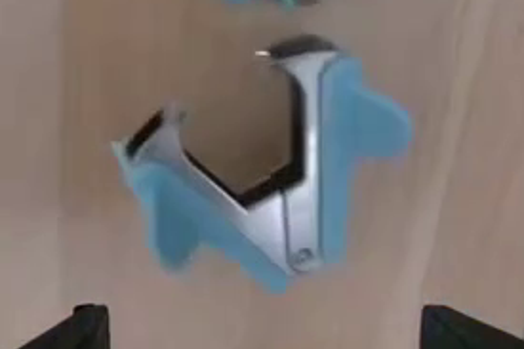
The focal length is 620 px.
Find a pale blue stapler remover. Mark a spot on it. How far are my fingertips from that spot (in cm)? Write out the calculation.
Where the fingertips would meet: pixel (272, 340), depth: about 11.0 cm
Pale blue stapler remover: pixel (275, 225), depth: about 13.1 cm
Ahead = object depth - fingertip depth = 13.1 - 11.0 = 2.1 cm
Right of the fingertips: about 0.3 cm
Down from the fingertips: about -2.0 cm
Straight-line distance = sqrt(ahead^2 + right^2 + down^2) = sqrt(2.1^2 + 0.3^2 + (-2.0)^2) = 2.9 cm
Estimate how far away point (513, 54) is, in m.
0.144
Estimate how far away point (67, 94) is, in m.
0.127
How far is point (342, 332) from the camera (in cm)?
16.4
